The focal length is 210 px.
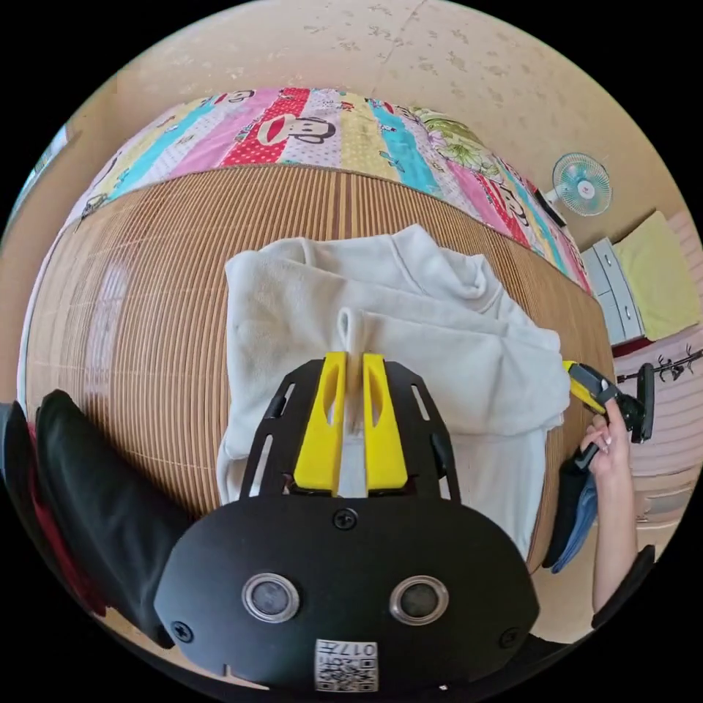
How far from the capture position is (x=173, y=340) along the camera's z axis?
0.514 feet

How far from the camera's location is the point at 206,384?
0.160 meters

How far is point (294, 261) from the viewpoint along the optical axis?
6.50 inches

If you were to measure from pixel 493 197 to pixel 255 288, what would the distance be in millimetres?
670

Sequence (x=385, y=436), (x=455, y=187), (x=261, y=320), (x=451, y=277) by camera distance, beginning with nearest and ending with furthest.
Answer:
(x=385, y=436) → (x=261, y=320) → (x=451, y=277) → (x=455, y=187)

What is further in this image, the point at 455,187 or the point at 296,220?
the point at 455,187

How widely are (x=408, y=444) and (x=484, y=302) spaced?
0.250 metres

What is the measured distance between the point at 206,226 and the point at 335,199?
0.558 ft

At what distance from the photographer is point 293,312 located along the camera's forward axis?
0.529 ft

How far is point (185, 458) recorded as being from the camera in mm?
142

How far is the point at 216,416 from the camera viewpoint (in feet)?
0.515

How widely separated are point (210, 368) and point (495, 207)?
0.689m

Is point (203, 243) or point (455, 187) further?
point (455, 187)

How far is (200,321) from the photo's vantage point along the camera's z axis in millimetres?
167

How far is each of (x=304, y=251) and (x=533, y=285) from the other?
0.474 metres

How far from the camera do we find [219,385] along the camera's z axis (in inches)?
6.43

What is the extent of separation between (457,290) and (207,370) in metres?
0.272

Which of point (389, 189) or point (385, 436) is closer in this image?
point (385, 436)

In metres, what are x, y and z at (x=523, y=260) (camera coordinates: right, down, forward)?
(0.386, -0.227, 0.349)

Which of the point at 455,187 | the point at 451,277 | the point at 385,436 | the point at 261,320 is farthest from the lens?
the point at 455,187

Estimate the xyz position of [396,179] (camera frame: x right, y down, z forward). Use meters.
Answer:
(0.072, -0.316, 0.279)

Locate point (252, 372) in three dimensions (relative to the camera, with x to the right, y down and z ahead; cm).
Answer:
(-7.7, 1.0, 14.3)

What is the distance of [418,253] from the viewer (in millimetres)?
210
